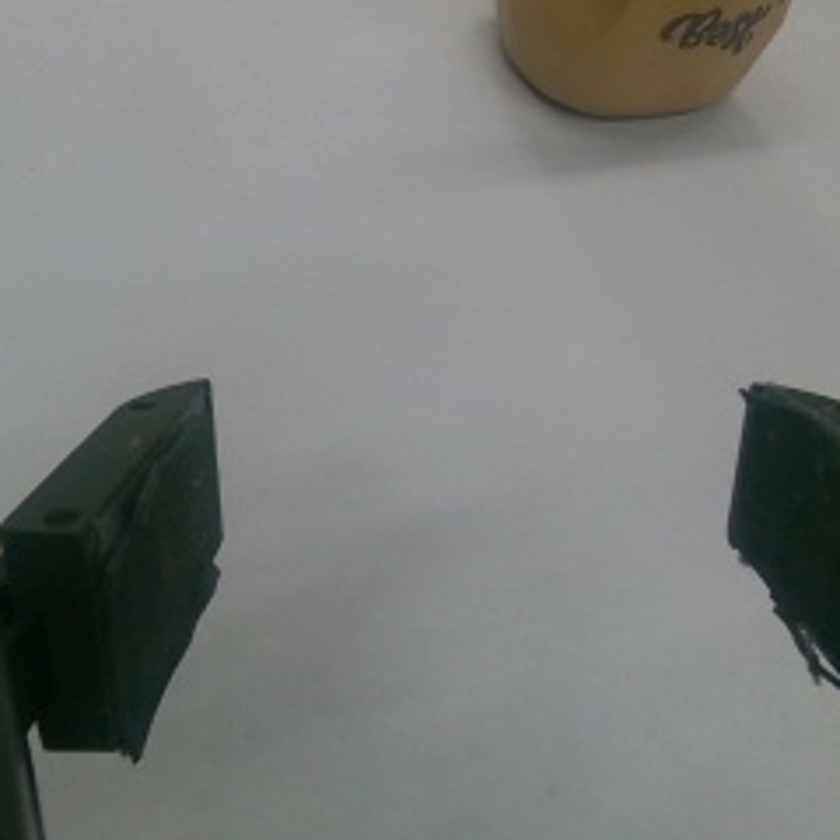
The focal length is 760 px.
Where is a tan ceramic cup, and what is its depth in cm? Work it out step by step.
Position in the image: (617, 57)
Endpoints: (509, 57), (757, 57)
Apparent size = 757 - 509 = 248 px
Real size ≈ 7.3 cm
Depth = focal length × real size / apparent size = 760 × 7.3 / 248 = 22.4 cm
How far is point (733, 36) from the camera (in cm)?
20.9
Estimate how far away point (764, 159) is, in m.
0.237
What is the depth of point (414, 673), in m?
0.135
